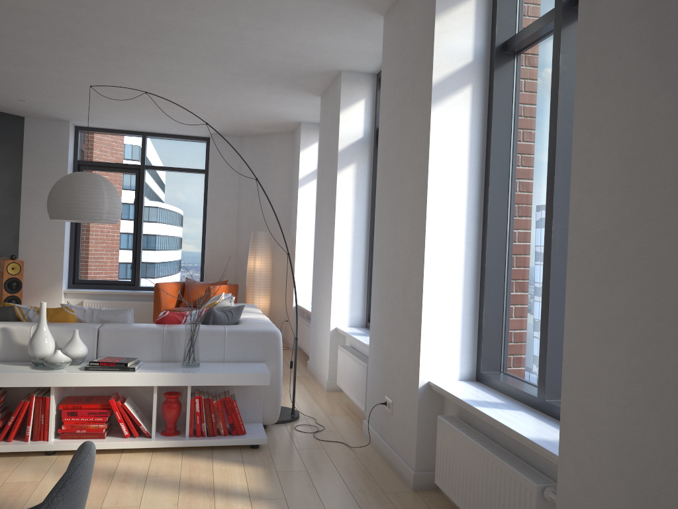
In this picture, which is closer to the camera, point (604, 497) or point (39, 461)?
point (604, 497)

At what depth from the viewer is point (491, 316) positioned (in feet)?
10.8

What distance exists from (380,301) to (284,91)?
10.6 feet

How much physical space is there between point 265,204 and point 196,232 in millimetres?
1351

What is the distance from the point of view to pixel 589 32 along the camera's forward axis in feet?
6.28

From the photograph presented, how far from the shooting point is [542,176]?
298cm

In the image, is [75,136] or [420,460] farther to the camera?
[75,136]

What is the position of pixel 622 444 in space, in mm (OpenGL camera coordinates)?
(814, -544, -1684)

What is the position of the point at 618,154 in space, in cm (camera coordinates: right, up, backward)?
(84, 30, -175)

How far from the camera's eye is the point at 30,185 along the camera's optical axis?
823 centimetres

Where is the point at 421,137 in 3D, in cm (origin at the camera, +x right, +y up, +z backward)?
(47, 67, -337)

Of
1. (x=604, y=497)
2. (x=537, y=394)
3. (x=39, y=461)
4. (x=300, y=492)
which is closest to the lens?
(x=604, y=497)

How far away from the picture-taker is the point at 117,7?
427cm

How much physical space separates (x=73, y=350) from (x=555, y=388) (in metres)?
2.85

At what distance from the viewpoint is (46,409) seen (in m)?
3.53

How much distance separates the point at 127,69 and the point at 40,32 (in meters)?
0.98

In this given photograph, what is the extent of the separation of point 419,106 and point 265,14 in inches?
62.3

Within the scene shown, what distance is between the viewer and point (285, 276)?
8.38 m

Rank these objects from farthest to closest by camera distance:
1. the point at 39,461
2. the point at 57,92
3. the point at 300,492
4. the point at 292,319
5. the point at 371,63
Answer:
the point at 292,319 > the point at 57,92 > the point at 371,63 > the point at 39,461 > the point at 300,492

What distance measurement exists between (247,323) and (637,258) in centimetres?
323

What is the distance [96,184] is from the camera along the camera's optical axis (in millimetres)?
4921

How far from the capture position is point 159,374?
3.62 meters

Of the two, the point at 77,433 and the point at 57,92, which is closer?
the point at 77,433
